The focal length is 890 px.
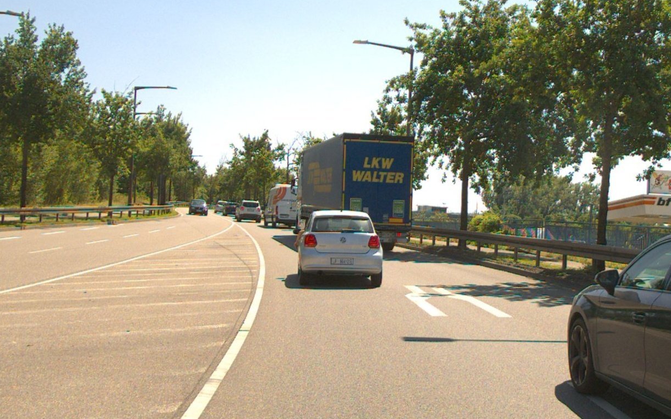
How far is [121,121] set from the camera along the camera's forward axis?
55.2 m

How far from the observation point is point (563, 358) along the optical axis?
9.35 meters

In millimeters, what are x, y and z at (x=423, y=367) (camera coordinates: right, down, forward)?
(861, 1467, 8651)

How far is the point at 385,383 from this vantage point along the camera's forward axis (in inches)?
310

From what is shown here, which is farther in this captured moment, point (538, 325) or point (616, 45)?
point (616, 45)

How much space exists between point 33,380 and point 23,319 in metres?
4.09

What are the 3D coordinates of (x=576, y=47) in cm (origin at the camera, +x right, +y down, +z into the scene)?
(559, -361, 2035)

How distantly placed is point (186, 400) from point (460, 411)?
2155 mm

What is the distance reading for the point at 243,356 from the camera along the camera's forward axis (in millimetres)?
9293

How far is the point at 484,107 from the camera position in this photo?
30.3 m

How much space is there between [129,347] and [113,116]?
47.0 m

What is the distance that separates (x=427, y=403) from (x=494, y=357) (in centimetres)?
240

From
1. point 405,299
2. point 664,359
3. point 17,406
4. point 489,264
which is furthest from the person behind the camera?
point 489,264

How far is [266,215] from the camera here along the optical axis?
233 ft

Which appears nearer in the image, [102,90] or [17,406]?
[17,406]

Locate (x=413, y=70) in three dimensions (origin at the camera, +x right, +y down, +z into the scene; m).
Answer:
(2.96, -5.01, 33.51)

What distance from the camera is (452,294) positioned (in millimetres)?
16409

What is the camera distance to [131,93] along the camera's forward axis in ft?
186

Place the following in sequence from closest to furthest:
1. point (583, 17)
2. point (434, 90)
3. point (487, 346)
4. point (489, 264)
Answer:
point (487, 346), point (583, 17), point (489, 264), point (434, 90)

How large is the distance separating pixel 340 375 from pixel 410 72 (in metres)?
26.2

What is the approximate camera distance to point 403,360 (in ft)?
29.3

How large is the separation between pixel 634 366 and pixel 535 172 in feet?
78.9

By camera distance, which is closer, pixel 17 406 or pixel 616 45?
pixel 17 406
